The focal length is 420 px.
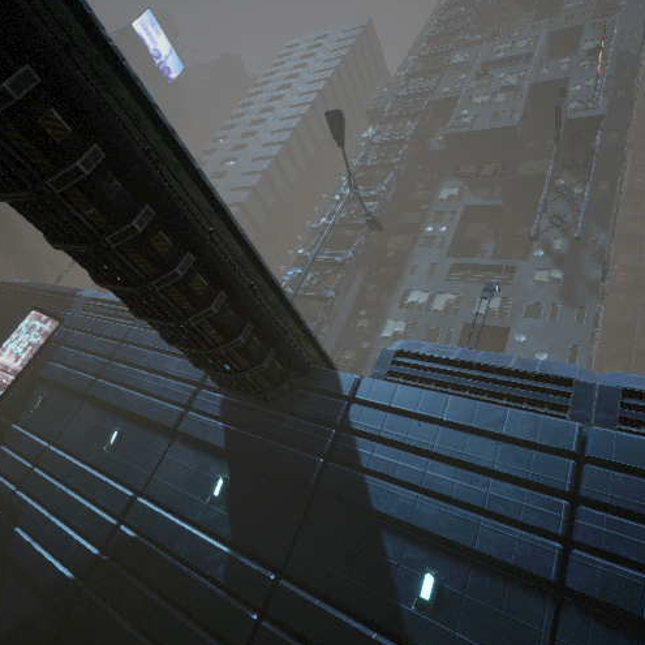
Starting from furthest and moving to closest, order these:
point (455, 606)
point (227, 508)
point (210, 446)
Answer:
1. point (210, 446)
2. point (227, 508)
3. point (455, 606)

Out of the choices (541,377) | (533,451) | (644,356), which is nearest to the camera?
(533,451)

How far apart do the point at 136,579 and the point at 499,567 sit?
1002cm

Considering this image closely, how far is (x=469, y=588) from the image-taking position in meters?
8.96

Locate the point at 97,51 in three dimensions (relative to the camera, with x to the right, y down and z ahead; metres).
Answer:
(-3.63, -4.34, 6.79)

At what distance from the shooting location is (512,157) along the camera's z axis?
37.7 m

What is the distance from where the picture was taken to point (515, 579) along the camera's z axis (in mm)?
8773

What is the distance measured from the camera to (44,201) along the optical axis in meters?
7.81

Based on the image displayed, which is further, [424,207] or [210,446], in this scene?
[424,207]

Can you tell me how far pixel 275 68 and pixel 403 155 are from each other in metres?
47.2

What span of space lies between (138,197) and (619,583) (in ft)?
39.7

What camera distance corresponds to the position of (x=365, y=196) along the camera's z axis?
38293mm

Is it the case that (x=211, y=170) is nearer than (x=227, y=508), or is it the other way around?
(x=227, y=508)

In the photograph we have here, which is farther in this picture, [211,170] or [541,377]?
[211,170]

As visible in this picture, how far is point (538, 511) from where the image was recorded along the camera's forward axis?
9172mm

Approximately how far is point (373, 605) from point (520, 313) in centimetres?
2356

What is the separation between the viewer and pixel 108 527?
13177 millimetres

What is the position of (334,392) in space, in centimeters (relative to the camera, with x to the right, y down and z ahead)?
(36, 223, 1304)

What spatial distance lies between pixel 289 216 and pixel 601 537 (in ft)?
186

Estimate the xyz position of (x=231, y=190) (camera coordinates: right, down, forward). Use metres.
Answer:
(-11.91, -17.02, 54.65)

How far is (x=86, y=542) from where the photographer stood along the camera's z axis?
13226 mm

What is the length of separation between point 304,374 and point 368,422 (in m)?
2.83

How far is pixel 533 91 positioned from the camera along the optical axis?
126 feet
